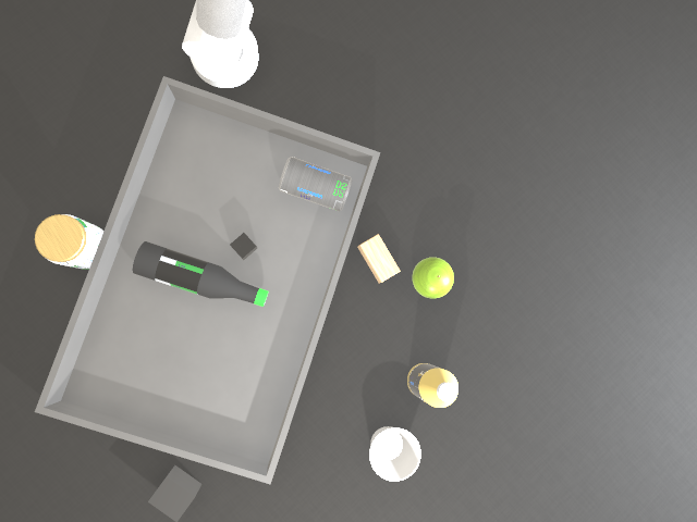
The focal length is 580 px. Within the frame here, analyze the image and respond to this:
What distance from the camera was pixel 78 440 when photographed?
39.87 inches

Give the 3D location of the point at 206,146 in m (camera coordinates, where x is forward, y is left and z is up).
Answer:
(1.077, 0.263, 0.213)

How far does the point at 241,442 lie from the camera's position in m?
1.04

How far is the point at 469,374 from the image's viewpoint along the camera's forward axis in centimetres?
109.3

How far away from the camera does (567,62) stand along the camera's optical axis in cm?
116.9

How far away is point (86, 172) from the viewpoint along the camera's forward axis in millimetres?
1054

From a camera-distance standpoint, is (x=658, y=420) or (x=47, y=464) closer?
(x=47, y=464)

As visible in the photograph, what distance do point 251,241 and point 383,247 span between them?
240 mm

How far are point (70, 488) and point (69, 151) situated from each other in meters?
0.60

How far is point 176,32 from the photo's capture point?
1093 mm

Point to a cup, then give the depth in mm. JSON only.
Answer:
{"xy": [394, 454], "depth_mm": 1062}

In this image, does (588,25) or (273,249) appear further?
(588,25)

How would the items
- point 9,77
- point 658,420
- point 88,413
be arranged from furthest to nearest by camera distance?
point 658,420
point 9,77
point 88,413

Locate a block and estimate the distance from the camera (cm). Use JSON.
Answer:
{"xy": [175, 494], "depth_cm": 95.2}

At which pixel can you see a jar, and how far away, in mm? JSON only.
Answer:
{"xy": [68, 240], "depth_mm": 915}

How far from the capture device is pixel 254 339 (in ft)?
3.46

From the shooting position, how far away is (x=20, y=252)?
40.55 inches

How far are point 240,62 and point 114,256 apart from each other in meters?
0.42

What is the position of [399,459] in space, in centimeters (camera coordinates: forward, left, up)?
(104.9, -9.1, -35.9)

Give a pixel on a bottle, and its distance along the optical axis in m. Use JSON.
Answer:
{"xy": [432, 385], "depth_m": 0.946}

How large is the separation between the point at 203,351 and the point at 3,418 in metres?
0.35
